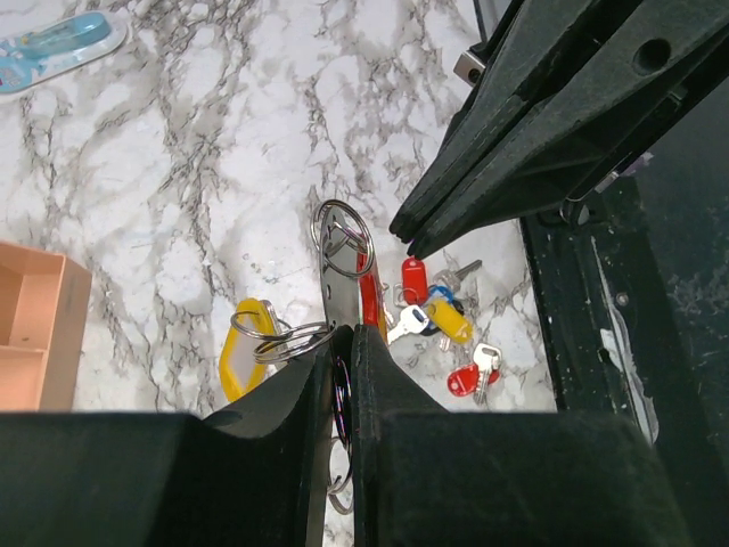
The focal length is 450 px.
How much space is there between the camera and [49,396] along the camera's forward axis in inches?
13.56

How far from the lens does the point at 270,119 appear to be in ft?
1.583

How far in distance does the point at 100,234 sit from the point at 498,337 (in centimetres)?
39.0

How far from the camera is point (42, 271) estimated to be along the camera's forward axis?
15.79 inches

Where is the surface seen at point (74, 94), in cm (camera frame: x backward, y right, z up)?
(-48.3, -32.2, 20.3)

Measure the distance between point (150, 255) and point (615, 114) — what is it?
0.401 m

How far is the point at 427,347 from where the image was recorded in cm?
40.3

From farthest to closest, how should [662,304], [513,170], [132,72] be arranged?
[132,72], [662,304], [513,170]

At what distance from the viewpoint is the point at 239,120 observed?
481mm

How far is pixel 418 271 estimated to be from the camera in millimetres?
423

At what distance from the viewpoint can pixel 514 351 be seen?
1.330 feet

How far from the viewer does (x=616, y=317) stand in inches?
16.51

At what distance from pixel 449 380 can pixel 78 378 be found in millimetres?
321

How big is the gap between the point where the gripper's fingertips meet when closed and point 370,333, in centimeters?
1.7

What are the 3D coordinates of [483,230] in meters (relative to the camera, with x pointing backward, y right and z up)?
(-0.447, 0.115, 0.049)

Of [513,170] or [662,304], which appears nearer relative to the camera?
[513,170]

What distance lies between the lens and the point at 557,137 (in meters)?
0.122

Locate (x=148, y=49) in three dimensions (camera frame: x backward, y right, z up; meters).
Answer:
(-0.509, -0.254, 0.265)

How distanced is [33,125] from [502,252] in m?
0.505

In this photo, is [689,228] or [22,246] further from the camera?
[689,228]

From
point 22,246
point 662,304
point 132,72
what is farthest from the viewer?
point 132,72

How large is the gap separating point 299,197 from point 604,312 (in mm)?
317

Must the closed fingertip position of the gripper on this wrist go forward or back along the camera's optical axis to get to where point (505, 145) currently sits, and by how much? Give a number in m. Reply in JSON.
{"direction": "back", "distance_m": 0.024}

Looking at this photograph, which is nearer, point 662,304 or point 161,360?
point 161,360

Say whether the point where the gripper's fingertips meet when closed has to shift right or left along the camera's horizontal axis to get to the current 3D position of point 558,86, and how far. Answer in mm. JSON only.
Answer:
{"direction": "right", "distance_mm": 64}

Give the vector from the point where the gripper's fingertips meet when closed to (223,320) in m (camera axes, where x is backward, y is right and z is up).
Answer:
(-0.254, -0.124, -0.019)

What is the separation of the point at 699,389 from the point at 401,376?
16.79 inches
